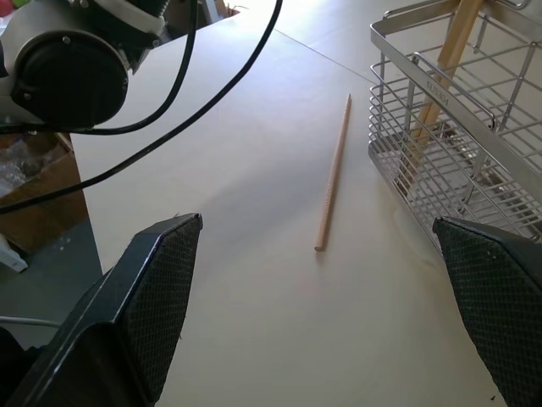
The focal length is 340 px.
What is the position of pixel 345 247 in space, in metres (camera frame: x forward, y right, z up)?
(0.293, 0.069, -0.038)

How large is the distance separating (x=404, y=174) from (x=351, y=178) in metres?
0.05

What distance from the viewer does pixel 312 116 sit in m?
0.43

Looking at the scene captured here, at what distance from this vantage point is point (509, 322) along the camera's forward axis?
0.07 meters

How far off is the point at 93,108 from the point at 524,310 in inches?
9.47

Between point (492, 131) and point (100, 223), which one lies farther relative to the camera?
point (100, 223)

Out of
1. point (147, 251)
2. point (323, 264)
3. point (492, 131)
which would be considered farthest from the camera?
point (323, 264)

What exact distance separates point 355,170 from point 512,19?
0.17m

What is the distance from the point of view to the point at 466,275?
8.5cm

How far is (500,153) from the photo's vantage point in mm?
153

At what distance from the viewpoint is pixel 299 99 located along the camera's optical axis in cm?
46.0

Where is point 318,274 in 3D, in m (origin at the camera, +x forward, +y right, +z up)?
(0.281, 0.043, -0.059)

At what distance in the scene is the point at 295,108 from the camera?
44.8cm

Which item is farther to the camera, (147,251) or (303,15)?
(303,15)

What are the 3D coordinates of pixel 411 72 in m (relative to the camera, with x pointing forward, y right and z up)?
(0.210, 0.092, 0.084)

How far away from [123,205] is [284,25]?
473 mm

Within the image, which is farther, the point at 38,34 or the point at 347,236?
the point at 347,236

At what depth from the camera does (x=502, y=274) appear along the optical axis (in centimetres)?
7.0

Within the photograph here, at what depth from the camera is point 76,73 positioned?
0.660 ft

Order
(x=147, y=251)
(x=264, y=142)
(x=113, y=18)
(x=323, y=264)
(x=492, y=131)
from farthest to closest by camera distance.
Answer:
(x=264, y=142)
(x=323, y=264)
(x=113, y=18)
(x=492, y=131)
(x=147, y=251)

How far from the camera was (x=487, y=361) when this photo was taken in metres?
0.07

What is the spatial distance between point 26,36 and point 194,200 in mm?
209
